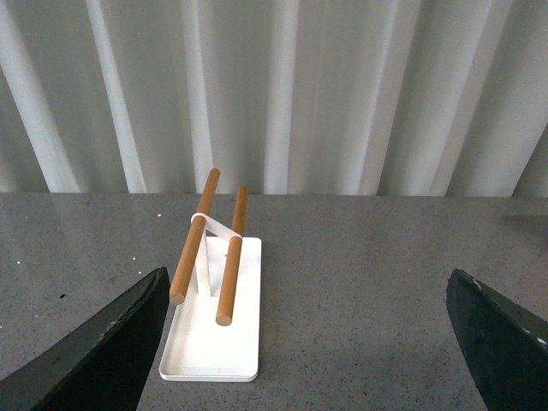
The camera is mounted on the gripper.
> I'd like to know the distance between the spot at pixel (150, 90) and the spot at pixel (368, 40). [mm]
391mm.
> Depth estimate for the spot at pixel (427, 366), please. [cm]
39.1cm.
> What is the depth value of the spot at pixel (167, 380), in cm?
36.3cm.
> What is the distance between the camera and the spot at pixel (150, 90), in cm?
60.8cm.
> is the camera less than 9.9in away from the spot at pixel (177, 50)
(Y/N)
N.
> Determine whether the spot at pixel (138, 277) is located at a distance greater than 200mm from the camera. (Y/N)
Y.
